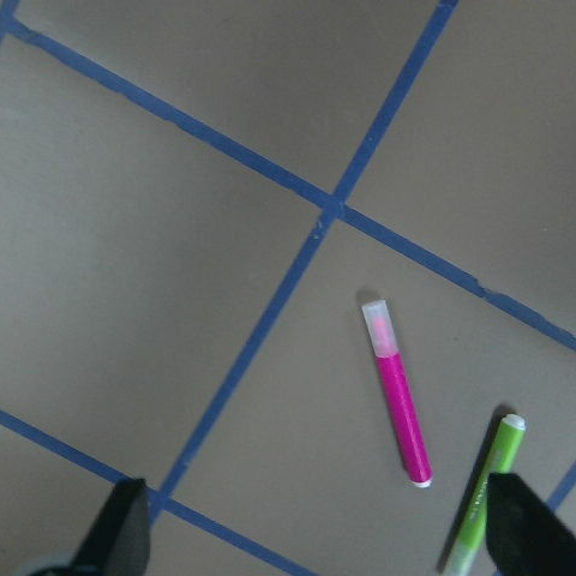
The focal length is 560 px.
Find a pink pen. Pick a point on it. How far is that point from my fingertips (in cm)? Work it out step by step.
Where the fingertips would meet: pixel (313, 489), depth ≈ 16.0 cm
Pink pen: pixel (405, 419), depth ≈ 37.4 cm
Ahead = object depth - fingertip depth = 37.4 - 16.0 = 21.4 cm
Right of the fingertips ≈ 7.7 cm
Down from the fingertips ≈ 3.0 cm
Straight-line distance = sqrt(ahead^2 + right^2 + down^2) = sqrt(21.4^2 + 7.7^2 + 3.0^2) = 22.9 cm
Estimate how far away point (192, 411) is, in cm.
38.8
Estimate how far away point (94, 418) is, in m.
0.391
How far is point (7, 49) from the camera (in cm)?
35.0
